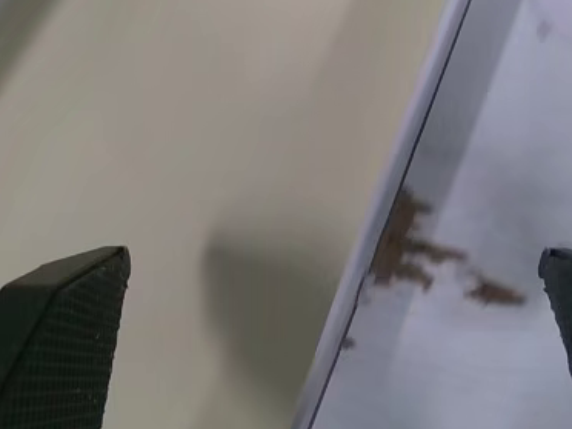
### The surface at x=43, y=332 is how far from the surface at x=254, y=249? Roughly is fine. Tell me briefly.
The surface at x=254, y=249 and the surface at x=43, y=332 sit about 5 centimeters from each other.

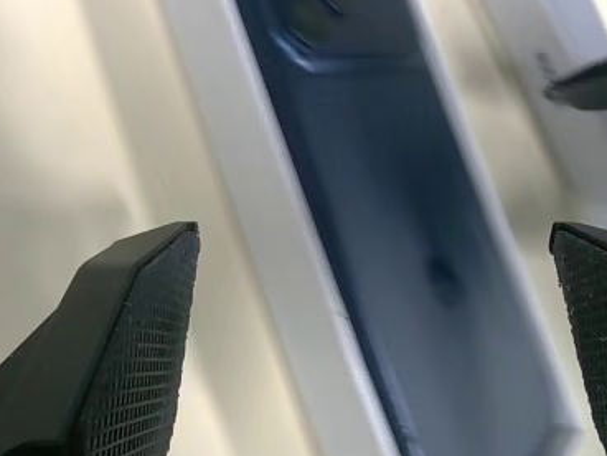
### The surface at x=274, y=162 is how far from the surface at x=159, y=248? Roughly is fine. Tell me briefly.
The surface at x=159, y=248 and the surface at x=274, y=162 sit about 7 centimeters from each other.

